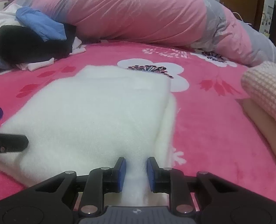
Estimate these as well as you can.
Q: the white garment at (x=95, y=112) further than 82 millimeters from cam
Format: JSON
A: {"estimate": true}
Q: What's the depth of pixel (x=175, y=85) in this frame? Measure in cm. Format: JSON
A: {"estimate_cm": 38.5}
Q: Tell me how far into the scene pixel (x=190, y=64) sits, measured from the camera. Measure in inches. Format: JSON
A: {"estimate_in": 20.2}
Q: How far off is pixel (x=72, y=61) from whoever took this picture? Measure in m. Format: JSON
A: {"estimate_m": 0.489}
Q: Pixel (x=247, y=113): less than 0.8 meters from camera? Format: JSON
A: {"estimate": true}
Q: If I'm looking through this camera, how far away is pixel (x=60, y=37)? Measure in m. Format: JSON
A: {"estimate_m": 0.550}
